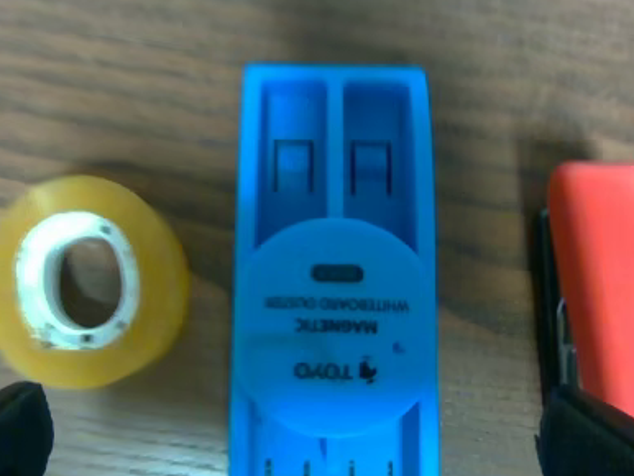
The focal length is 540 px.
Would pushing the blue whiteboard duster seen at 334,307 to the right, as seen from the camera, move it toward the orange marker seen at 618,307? Yes
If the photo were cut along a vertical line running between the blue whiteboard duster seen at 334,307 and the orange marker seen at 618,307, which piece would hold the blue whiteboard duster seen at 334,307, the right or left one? Left
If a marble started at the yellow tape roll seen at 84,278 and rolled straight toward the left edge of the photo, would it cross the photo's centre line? No
